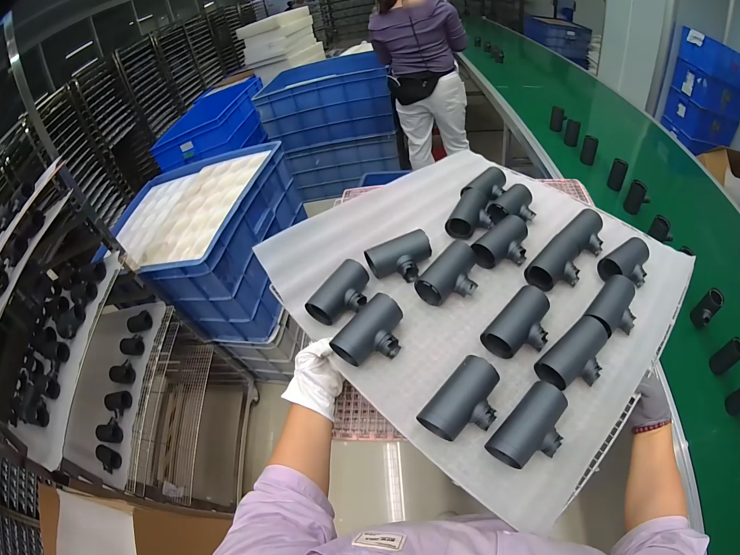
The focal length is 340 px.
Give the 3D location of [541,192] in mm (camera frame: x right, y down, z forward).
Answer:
(351, -188, 628)

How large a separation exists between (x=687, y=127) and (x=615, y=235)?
2.187 metres

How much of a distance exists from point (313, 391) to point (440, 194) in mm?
439

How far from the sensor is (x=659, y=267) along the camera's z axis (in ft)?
1.437

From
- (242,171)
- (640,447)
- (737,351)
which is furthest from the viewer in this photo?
(242,171)

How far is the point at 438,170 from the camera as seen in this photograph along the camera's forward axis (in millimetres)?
721

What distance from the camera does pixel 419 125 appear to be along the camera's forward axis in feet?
5.238

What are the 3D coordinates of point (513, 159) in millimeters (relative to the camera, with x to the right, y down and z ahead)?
(640, -562, 1396)

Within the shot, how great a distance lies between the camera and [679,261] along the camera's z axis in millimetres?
426

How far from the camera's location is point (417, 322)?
0.493 metres

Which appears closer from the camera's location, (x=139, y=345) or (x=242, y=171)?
(x=139, y=345)

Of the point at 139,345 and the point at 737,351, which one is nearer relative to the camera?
the point at 737,351

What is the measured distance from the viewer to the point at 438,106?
4.889 feet

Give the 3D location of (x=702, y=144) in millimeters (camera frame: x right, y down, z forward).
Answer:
(2204, -1044, 1327)

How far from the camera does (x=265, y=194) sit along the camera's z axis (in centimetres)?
113.1

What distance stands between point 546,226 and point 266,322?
943 millimetres

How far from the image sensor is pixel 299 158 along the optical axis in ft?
6.833

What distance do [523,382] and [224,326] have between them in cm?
103.1

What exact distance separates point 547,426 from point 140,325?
114.1cm

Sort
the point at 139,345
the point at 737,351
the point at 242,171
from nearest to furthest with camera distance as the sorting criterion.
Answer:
the point at 737,351, the point at 139,345, the point at 242,171

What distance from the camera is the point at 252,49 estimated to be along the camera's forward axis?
2.119 m

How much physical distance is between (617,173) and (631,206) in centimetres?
13.5

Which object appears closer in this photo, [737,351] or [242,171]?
[737,351]
